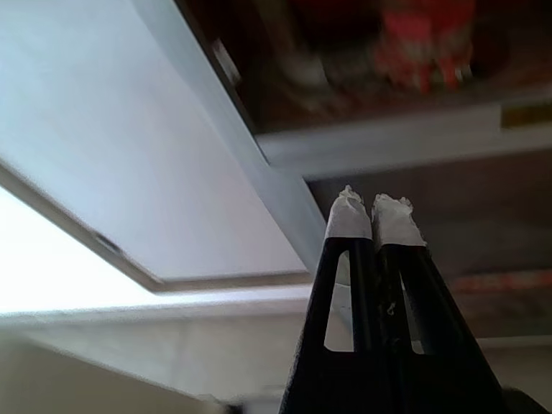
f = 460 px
> Pixel <200, 57> is how far from the camera? [cm]
About 46.4 centimeters.
> What's the distance from my viewpoint to pixel <493, 80>? [cm]
About 47.2 centimeters.
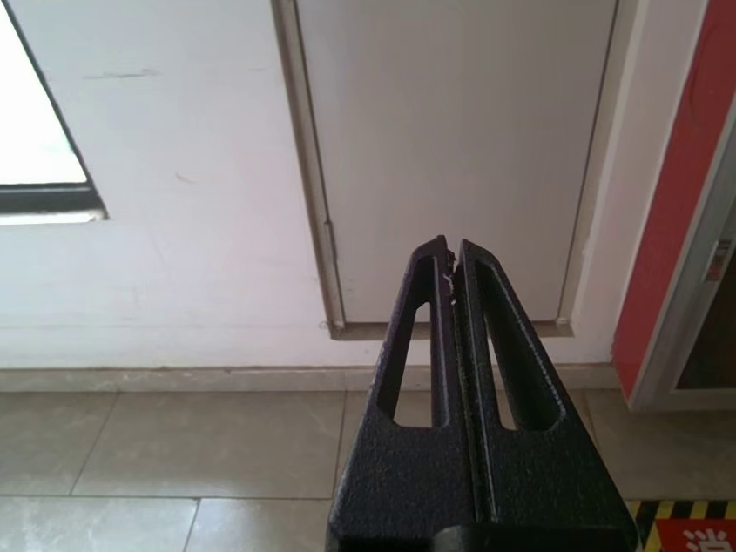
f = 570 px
> Pixel <310, 56> is how far from the camera? [cm]
About 95.4 centimeters.
> What's the distance from my viewpoint to pixel <303, 354>? [cm]
About 140.3 centimeters.
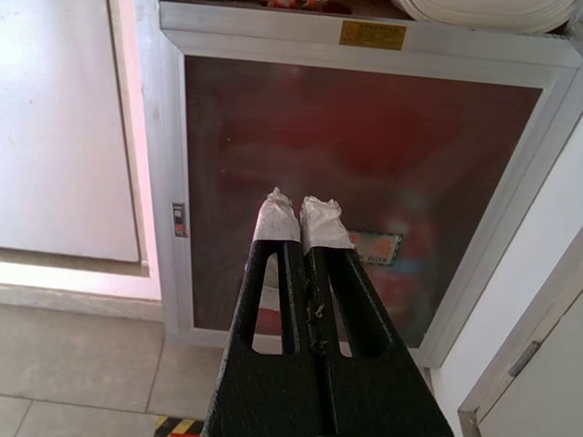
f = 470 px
> Pixel <406, 109> is how far from the camera? [cm]
About 78.5 centimeters.
> What's the distance from my viewpoint to pixel <447, 335>? [cm]
About 114.1 centimeters.
